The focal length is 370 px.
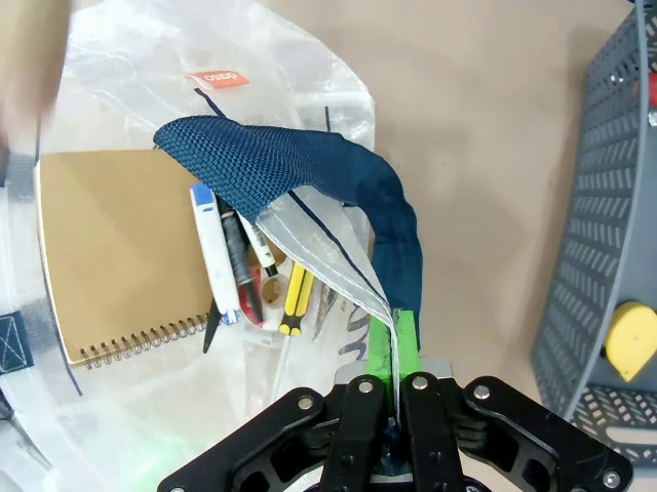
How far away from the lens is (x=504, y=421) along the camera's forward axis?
0.083 meters

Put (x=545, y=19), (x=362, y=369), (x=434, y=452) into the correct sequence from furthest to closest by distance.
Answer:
(x=545, y=19) → (x=362, y=369) → (x=434, y=452)

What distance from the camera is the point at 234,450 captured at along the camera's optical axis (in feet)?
0.274

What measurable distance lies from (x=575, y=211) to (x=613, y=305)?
3.27 inches

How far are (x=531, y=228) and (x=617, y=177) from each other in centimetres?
7.9

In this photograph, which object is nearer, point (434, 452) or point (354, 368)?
point (434, 452)

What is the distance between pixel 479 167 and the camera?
8.51 inches

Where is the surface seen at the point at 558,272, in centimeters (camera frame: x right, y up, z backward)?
(14.6, -0.9, -20.0)

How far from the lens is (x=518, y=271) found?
0.713ft

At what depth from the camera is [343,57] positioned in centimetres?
23.1

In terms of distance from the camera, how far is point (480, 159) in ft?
0.705

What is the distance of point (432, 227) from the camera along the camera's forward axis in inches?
9.07

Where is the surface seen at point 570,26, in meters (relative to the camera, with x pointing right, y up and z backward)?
(0.170, 0.159, -0.180)

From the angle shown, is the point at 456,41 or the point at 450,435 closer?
the point at 450,435

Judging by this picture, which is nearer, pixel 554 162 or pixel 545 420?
pixel 545 420

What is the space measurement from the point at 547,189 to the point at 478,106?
68mm

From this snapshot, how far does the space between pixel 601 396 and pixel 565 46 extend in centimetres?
23.5

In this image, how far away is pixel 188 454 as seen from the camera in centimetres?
30.0

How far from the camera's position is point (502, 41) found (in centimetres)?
19.8

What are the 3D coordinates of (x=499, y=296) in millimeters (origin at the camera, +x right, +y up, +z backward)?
(114, -25, -223)

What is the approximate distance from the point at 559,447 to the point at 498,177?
0.181 m

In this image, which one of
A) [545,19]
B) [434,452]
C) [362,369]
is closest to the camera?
[434,452]

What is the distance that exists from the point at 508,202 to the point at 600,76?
0.102 meters
